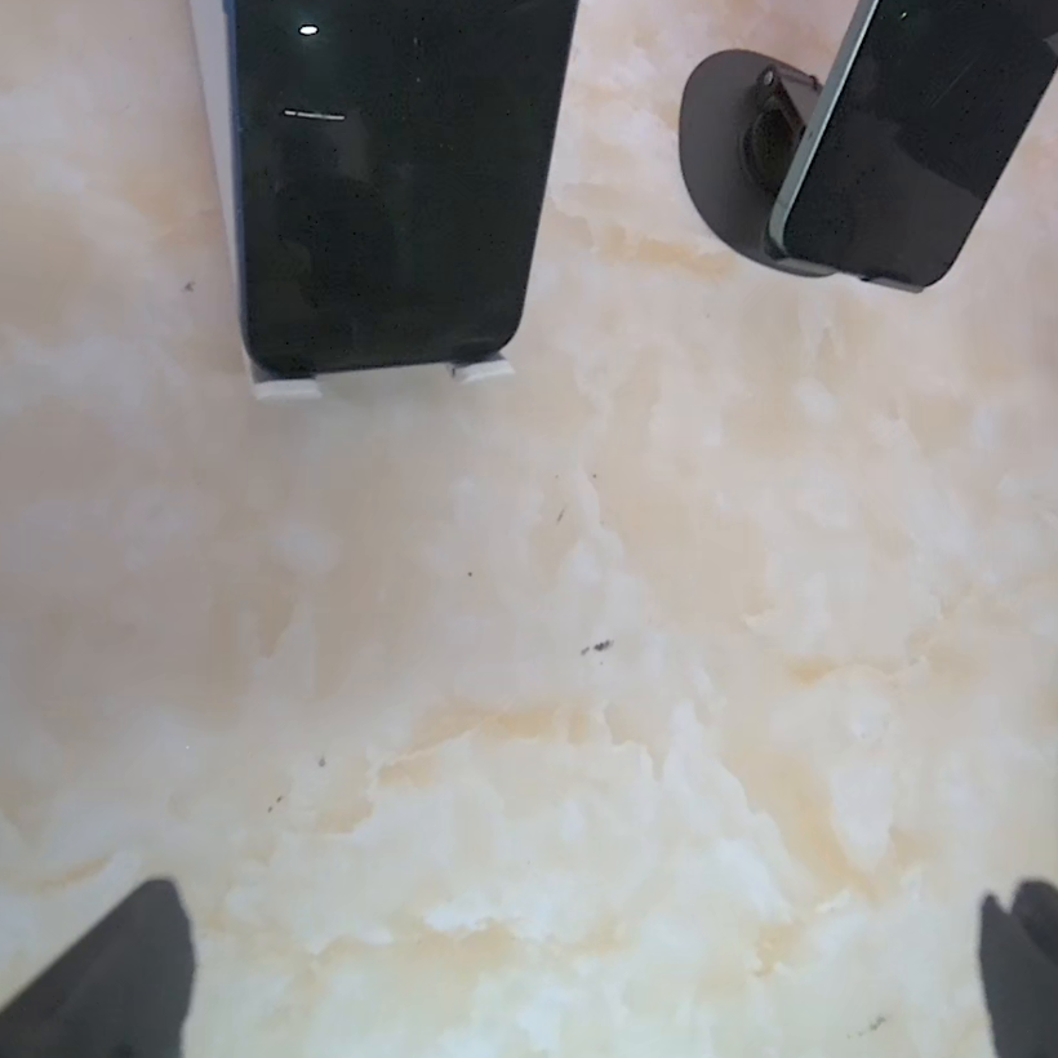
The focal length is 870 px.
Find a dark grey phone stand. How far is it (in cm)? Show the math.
Pixel: (752, 96)
Edge pixels: (744, 51), (759, 263)
Apparent size = √((759 − 744)² + (263 − 51)²) = 213 px
Real size ≈ 7.8 cm
Distance from the camera = focal length × real size ÷ apparent size = 870 × 7.8 ÷ 213 = 31.9 cm
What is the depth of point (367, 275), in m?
0.20
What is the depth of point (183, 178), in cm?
23.2
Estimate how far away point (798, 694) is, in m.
0.27
